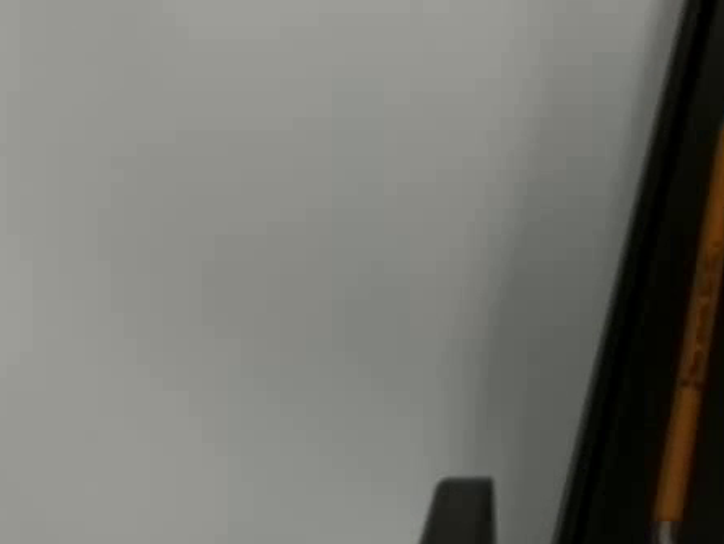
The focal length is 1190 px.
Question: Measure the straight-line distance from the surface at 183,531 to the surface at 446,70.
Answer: 5.0 inches.

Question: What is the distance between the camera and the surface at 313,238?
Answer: 10.9 inches.

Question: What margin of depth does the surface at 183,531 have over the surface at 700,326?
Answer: 2.6 inches.

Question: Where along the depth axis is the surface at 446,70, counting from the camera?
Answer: 10.4 inches.

